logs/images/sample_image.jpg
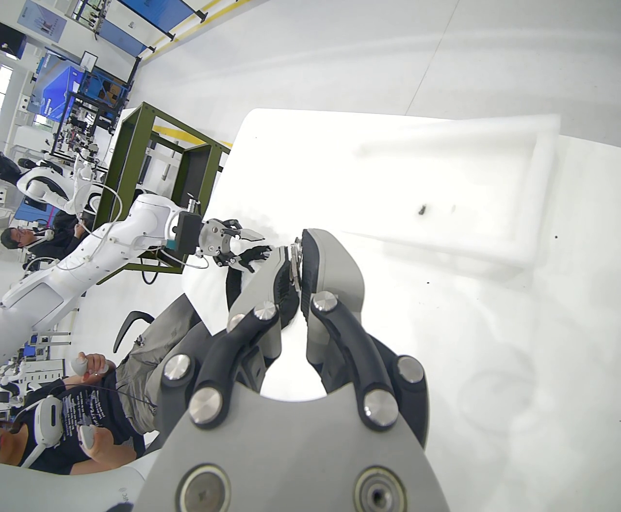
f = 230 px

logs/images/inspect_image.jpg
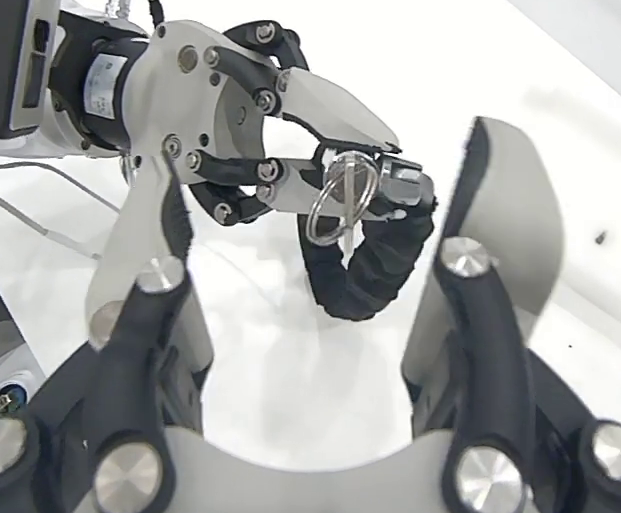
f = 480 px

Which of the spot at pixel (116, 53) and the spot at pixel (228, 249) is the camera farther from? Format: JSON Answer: {"value": "spot at pixel (228, 249)"}
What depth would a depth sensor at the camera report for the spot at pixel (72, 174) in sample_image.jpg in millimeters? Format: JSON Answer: {"value_mm": 1948}
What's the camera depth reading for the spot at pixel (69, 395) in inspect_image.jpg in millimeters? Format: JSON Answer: {"value_mm": 84}
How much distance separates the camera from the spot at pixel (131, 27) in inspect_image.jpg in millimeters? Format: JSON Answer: {"value_mm": 239}
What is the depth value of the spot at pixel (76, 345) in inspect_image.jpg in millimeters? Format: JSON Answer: {"value_mm": 455}
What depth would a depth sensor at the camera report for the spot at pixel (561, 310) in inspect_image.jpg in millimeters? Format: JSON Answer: {"value_mm": 433}
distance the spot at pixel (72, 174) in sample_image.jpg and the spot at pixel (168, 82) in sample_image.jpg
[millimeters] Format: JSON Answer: {"value_mm": 2674}
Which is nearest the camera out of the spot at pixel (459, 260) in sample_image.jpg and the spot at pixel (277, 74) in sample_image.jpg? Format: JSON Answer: {"value": "spot at pixel (459, 260) in sample_image.jpg"}
